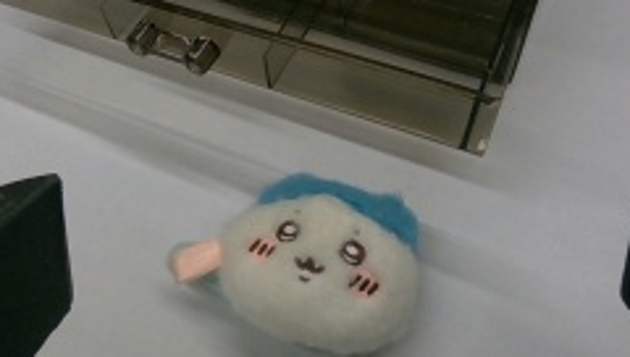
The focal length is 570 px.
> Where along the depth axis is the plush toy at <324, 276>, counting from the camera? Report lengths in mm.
roughly 165 millimeters
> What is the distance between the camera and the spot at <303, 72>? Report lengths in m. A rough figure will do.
roughly 0.19 meters
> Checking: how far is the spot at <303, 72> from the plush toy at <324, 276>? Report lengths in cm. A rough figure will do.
roughly 7 centimeters
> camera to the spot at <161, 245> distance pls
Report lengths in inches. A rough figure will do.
roughly 8 inches
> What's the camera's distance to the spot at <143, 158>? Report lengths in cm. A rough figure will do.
roughly 23 centimeters
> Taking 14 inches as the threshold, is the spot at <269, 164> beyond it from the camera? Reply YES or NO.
NO
